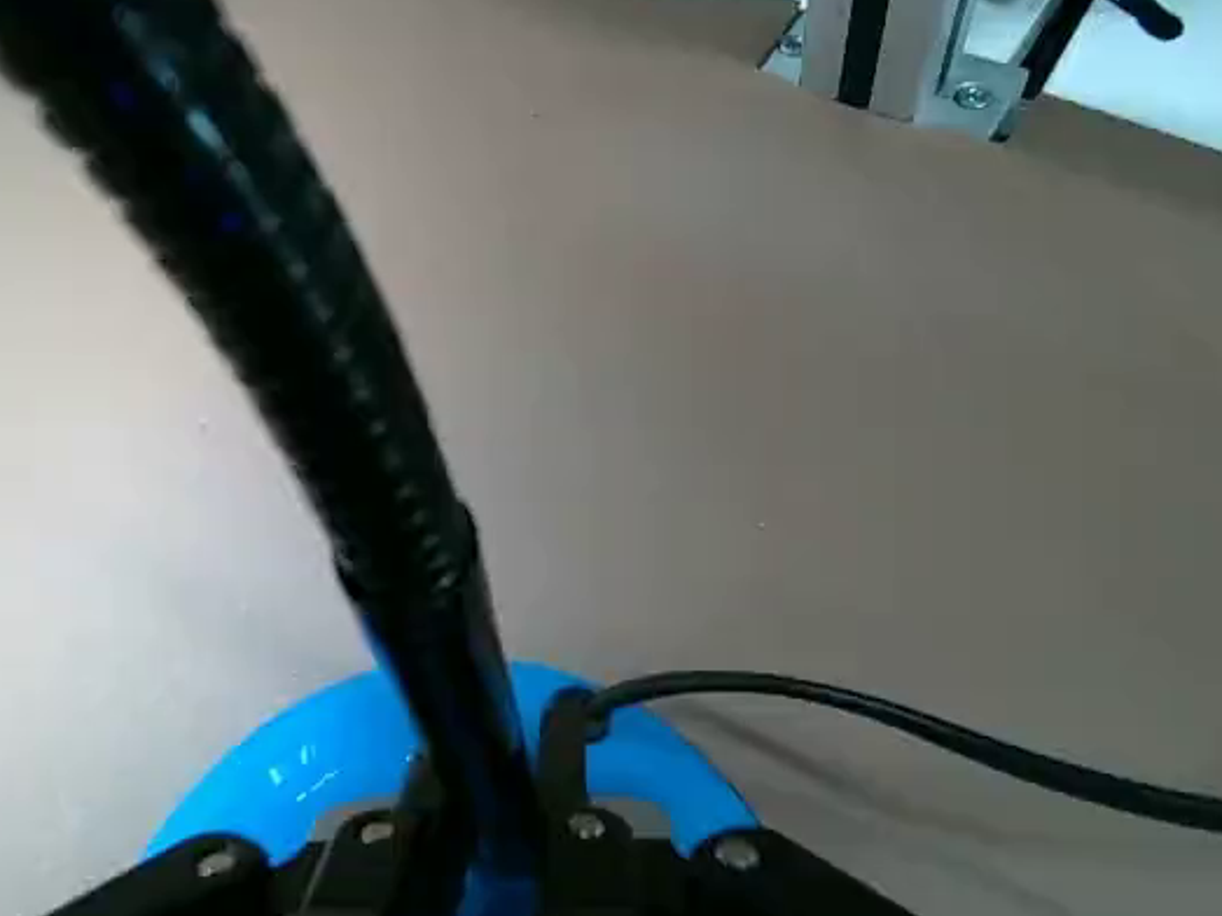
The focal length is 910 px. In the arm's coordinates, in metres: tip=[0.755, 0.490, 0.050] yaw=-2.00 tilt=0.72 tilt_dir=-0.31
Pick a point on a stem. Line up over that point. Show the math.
Stem: pixel (438, 690)
Spot straight below the gripper: (511, 748)
Offset right in the image ≈ 0.005 m (measured parallel to the ground, though from here the point appears left of the landing spot)
Offset up in the image ≈ -0.013 m (measured parallel to the ground, though from here the point appears above the landing spot)
Image right, in the arm's axes = (cos(yaw), sin(yaw)) = (cos(-2.00), sin(-2.00)) = (-0.416, -0.909)
Image up, in the arm's axes = (-sin(yaw), cos(yaw)) = (0.909, -0.416)
Move = offset right × image right + offset up × image up = 0.005 × (-0.416, -0.909) + (-0.013) × (0.909, -0.416) = (-0.014, 0.001) m
Goal = tip + move = (0.755, 0.490) + (-0.014, 0.001) = (0.741, 0.491) m
Length of the move = √((-0.014)² + 0.001²) = 0.014 m
Lined up before moving (within 0.02 m)? 0.014 < 0.02, so yes
